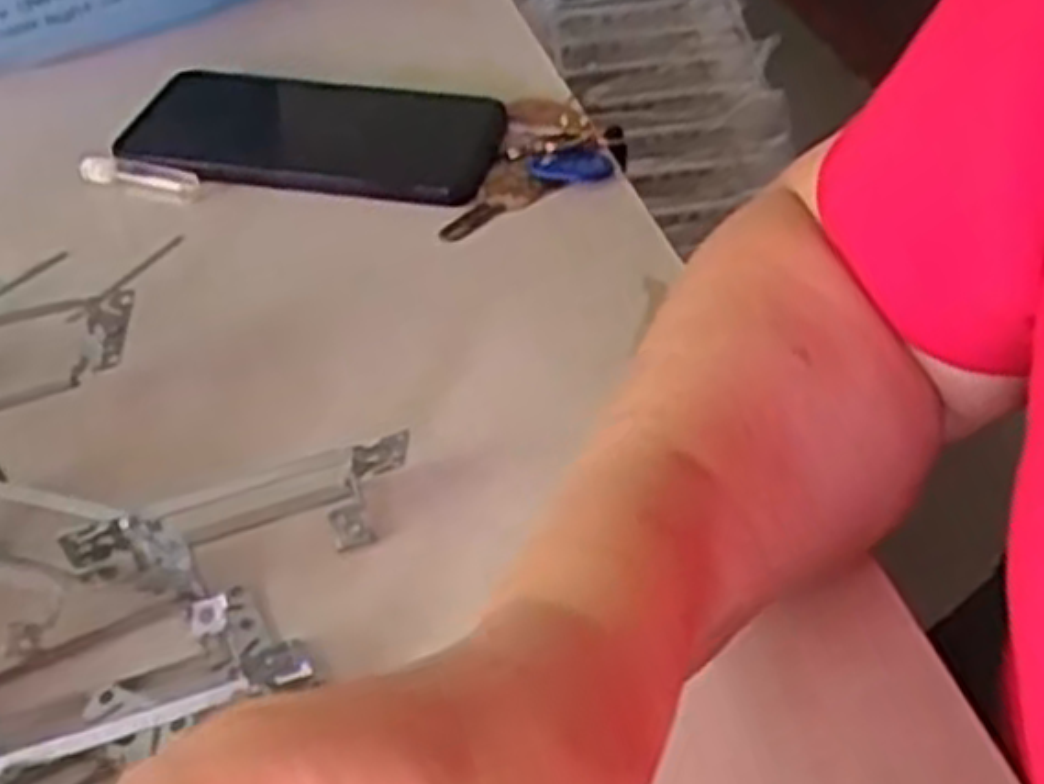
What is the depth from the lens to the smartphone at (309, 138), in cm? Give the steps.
Edges: (133, 120), (500, 156)
Physical size parallel to the image plane: about 17.2 cm
Apparent size = sqrt((500 - 133)^2 + (156 - 120)^2) = 369 px
Focal length: about 1310 px
Distance from the camera = focal length * physical size / apparent size = 1310 * 17.2 / 369 = 61.1 cm
